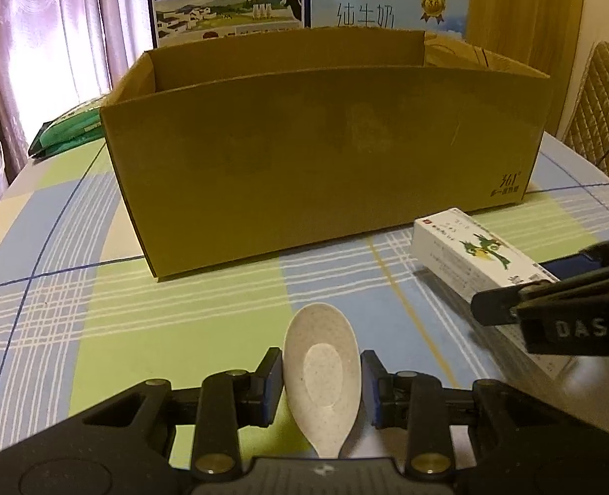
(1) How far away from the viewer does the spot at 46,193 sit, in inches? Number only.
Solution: 14.4
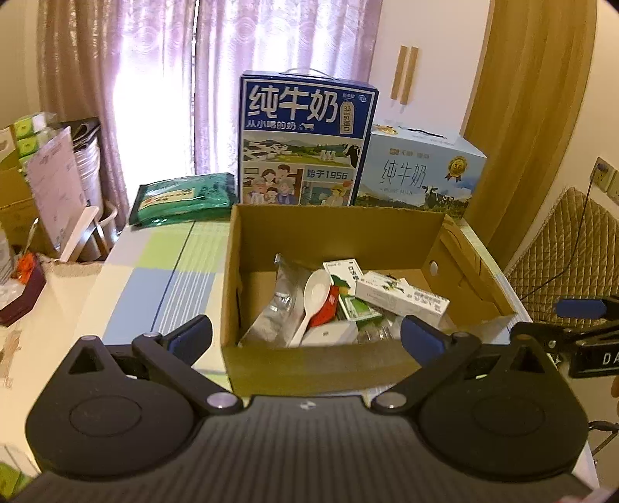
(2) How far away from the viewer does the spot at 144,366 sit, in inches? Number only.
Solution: 3.0
